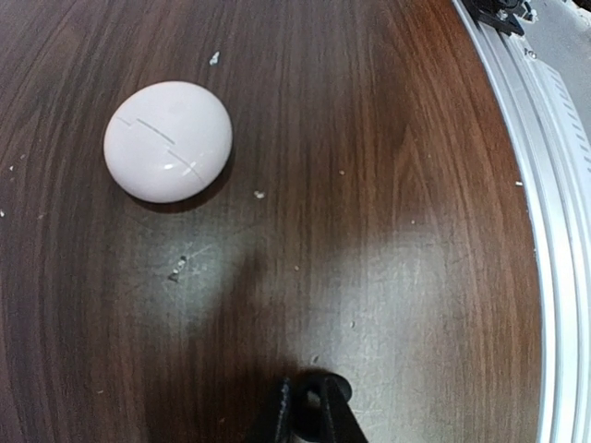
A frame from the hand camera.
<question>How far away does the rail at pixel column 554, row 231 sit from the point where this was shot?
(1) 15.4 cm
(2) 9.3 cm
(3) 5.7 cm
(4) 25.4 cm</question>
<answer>1</answer>
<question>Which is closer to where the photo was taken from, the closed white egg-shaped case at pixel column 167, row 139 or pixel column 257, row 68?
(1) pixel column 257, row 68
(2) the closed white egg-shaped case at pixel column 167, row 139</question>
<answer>2</answer>
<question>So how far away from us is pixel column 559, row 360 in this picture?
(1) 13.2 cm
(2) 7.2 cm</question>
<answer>1</answer>
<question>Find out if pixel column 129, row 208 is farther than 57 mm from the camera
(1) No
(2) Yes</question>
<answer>2</answer>
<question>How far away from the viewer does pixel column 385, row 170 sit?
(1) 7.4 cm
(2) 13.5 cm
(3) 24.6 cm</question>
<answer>2</answer>
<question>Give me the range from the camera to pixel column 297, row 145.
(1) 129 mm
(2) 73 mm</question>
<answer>1</answer>
